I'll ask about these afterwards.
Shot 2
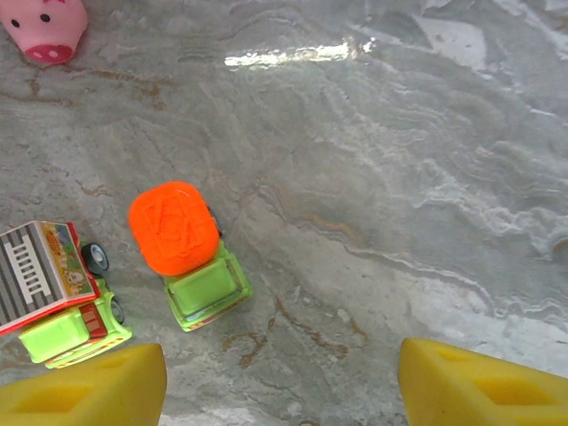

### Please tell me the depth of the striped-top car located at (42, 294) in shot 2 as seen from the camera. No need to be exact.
11 cm.

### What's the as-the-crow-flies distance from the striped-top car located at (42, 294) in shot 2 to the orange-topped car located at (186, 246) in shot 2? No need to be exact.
5 cm.

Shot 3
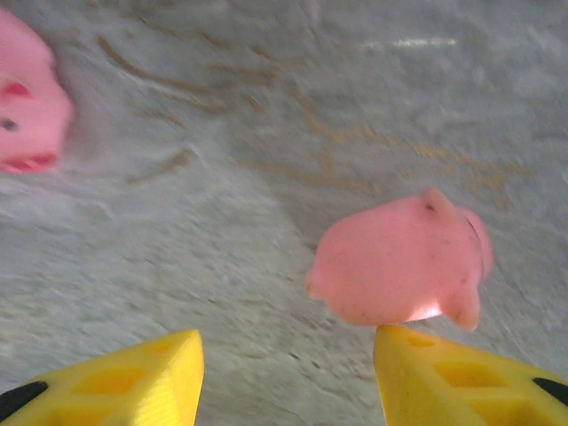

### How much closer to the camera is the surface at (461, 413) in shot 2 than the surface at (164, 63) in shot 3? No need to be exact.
5 cm.

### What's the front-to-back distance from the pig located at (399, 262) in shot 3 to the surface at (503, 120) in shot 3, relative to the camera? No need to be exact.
2 cm.

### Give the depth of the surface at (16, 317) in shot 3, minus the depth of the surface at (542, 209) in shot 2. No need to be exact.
-4 cm.

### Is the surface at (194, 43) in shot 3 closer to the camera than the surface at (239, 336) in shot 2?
Yes.

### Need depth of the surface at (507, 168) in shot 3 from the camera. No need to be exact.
10 cm.

